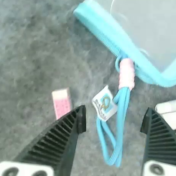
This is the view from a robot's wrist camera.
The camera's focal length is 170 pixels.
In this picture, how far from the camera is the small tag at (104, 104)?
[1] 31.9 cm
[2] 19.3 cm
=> 2
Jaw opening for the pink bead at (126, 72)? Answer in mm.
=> 16 mm.
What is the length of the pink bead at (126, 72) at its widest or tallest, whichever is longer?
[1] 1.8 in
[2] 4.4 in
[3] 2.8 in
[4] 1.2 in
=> 4
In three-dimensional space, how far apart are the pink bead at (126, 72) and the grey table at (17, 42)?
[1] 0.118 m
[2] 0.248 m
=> 1
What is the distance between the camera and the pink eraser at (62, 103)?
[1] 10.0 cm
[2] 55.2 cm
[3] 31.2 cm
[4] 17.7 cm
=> 4
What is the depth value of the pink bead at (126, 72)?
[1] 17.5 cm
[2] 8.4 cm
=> 1
